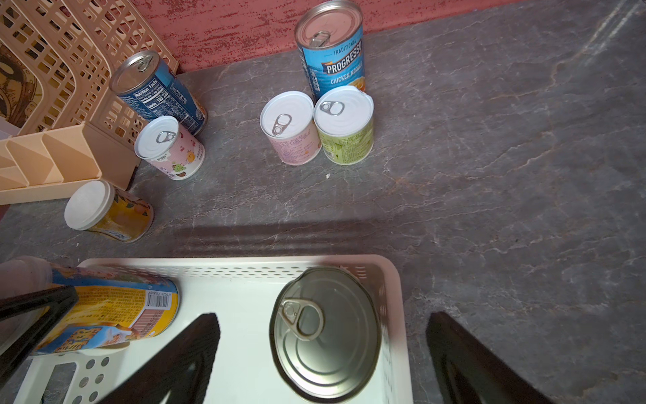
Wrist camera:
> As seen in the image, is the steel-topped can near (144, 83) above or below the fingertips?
above
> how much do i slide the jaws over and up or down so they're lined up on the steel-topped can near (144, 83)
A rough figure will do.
left: 25 cm; up: 8 cm
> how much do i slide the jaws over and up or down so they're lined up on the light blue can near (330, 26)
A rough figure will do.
right: 1 cm; up: 14 cm
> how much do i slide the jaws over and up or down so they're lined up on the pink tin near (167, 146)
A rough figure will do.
left: 23 cm; up: 0 cm
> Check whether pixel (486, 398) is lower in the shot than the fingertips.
yes
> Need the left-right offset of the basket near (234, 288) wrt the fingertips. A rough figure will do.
left: 11 cm
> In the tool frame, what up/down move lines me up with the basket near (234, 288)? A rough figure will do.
down: 13 cm
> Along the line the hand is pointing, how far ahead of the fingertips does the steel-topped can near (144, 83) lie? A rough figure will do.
29 cm
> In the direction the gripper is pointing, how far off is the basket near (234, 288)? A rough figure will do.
14 cm
